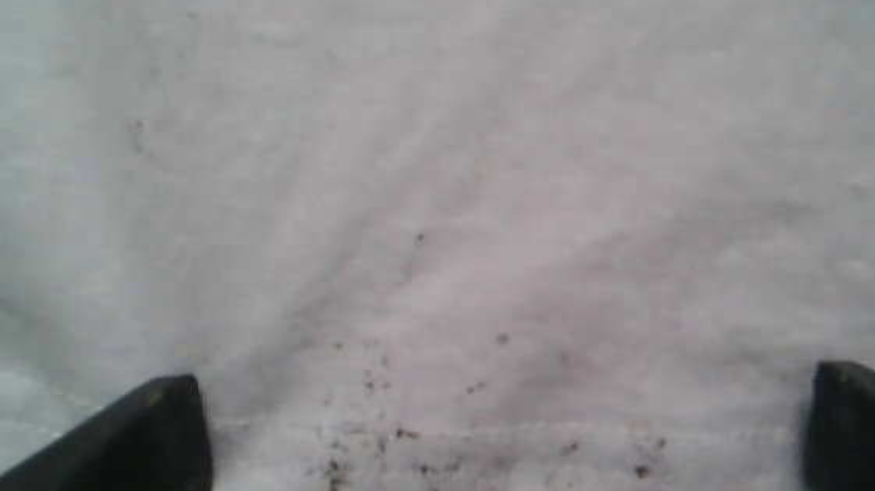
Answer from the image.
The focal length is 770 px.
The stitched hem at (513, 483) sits 9 millimeters from the gripper's fingertips.
